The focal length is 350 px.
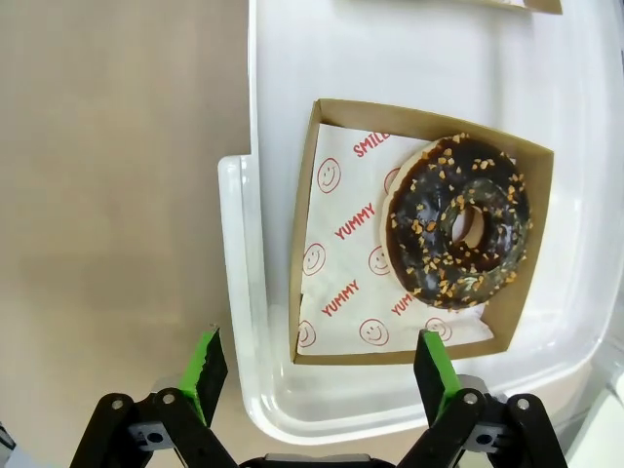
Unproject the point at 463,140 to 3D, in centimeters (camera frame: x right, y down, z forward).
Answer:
(7.5, -5.0, 16.1)

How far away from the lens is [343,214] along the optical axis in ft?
0.60

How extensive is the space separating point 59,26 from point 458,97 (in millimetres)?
238

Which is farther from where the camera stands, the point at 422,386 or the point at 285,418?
the point at 285,418

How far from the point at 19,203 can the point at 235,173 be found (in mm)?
147

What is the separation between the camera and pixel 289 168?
0.17 meters

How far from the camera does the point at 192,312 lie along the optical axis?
0.20 metres

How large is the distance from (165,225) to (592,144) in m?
0.30

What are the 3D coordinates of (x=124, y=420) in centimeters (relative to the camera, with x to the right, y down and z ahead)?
(-5.3, 5.1, 8.1)

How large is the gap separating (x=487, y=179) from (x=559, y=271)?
130 mm

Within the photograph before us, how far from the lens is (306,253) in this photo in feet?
0.61

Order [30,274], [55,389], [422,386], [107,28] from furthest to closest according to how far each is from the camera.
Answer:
[55,389]
[30,274]
[107,28]
[422,386]

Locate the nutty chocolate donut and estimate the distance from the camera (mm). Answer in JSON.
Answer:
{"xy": [419, 235], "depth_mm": 162}

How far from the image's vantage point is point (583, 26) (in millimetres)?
174

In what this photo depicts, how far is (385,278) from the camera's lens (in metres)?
0.20

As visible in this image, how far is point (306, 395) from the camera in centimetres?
21.1

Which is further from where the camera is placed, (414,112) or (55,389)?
(55,389)

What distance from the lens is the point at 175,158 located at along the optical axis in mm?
174
